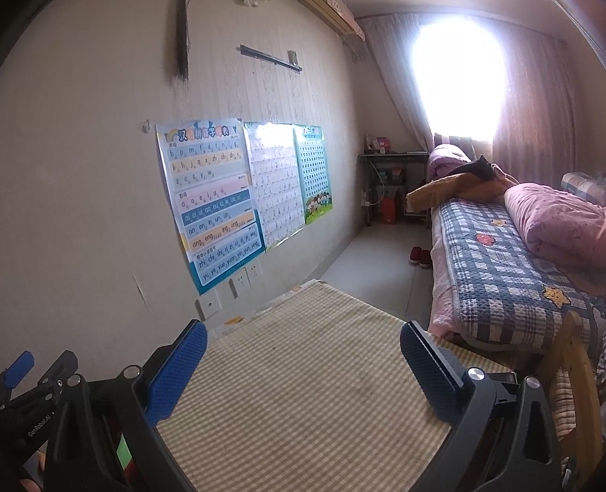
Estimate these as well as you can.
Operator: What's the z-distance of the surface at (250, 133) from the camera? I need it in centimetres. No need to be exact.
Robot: 92cm
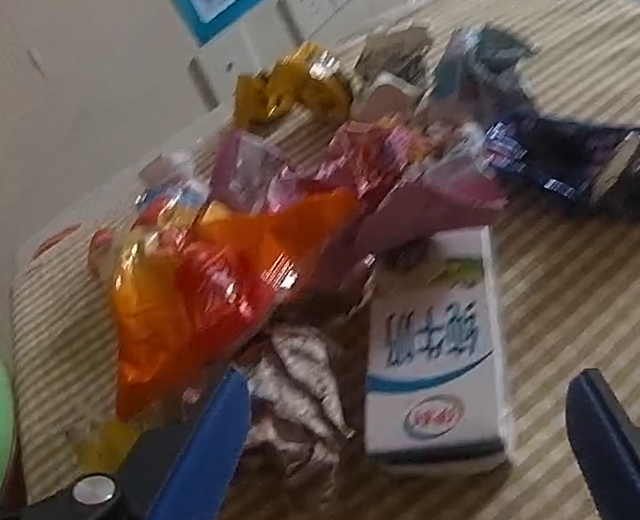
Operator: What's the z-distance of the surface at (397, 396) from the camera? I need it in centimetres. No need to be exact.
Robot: 21cm
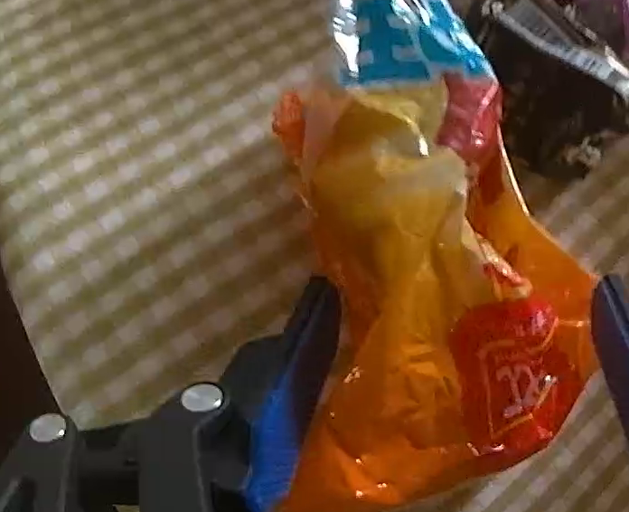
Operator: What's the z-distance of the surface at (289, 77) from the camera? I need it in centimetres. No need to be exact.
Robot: 17cm
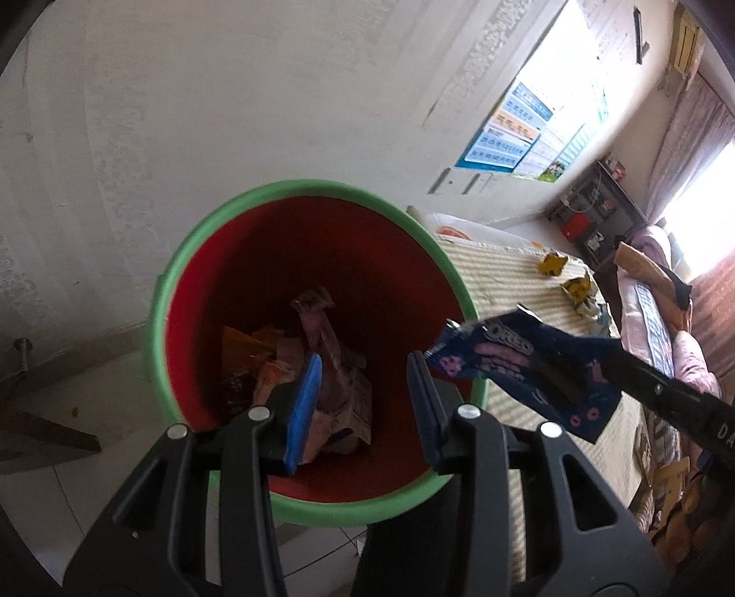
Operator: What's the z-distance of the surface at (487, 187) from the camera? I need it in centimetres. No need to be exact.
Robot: 86cm
